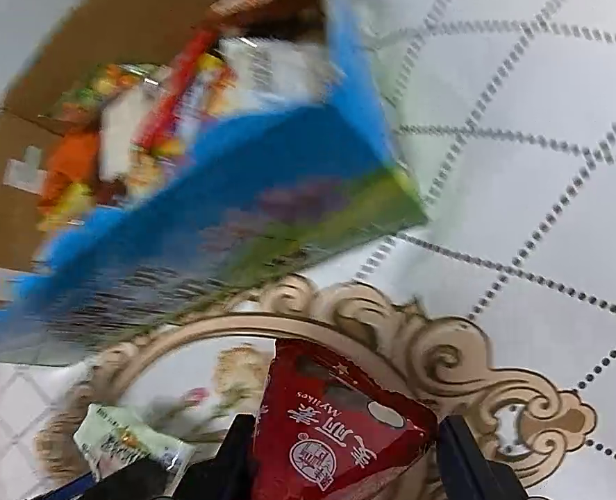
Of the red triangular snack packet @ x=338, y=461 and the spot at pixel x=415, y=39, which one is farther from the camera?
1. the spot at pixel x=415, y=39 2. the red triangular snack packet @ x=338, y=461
1.
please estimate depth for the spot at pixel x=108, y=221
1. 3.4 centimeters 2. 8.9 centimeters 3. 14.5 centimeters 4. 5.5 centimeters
3.
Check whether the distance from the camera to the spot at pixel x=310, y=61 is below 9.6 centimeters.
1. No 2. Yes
1.
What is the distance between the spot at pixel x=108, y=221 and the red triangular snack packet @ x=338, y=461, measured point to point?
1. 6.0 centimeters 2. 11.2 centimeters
2.
